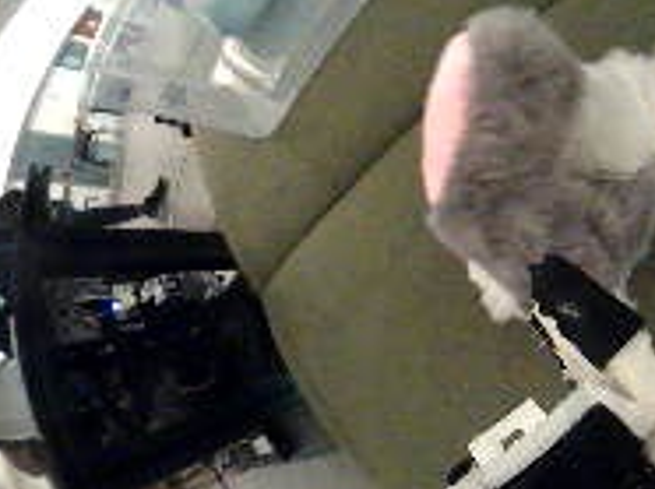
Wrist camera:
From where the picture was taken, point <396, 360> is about 18.5 cm away.
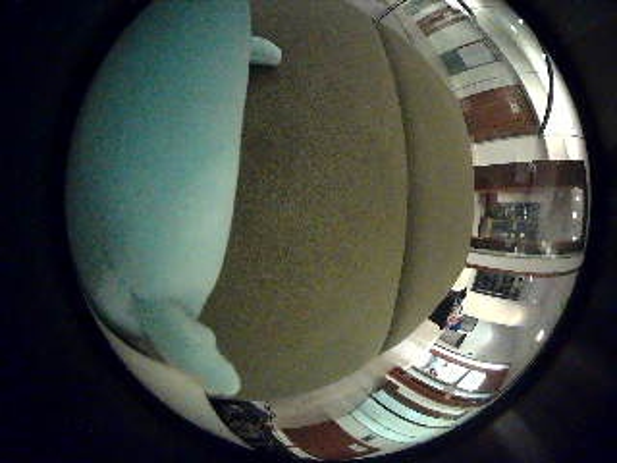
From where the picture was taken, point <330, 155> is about 10.1 cm away.
